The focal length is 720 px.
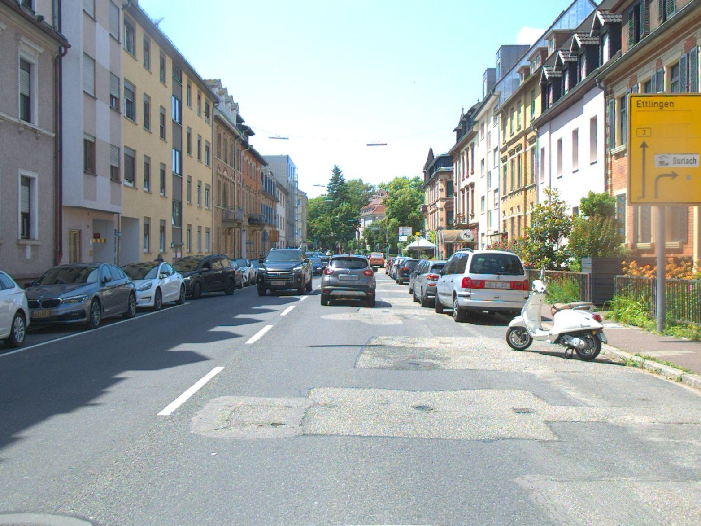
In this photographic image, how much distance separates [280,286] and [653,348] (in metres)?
19.0

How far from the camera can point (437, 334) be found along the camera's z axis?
15085 millimetres

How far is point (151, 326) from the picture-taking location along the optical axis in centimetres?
1702

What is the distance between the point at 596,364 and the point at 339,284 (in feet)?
39.2

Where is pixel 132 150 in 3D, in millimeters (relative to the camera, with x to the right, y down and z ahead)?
(-9625, -4739, 31979)

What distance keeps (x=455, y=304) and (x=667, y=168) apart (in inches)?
247

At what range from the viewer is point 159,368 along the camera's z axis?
411 inches

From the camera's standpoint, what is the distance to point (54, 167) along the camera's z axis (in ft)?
77.8

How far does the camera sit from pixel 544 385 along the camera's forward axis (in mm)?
9065

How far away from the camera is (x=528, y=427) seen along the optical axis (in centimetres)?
678

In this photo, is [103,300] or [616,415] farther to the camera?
[103,300]

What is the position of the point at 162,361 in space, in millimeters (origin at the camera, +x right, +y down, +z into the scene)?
(-2876, 1426, 11115)

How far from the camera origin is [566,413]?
7299 millimetres

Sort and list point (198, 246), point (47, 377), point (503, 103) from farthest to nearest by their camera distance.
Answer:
point (198, 246), point (503, 103), point (47, 377)

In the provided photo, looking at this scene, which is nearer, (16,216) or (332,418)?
(332,418)

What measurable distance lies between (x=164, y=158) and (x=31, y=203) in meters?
15.5

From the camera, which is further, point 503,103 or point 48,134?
point 503,103

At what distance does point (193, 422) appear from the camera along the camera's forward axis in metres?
6.87

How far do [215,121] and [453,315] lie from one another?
34733mm

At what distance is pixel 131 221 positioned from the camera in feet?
109

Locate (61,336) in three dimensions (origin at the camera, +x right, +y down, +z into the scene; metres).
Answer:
(-6.16, 1.49, 15.48)

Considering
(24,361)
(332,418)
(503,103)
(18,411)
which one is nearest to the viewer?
(332,418)

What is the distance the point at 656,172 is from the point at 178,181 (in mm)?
31359
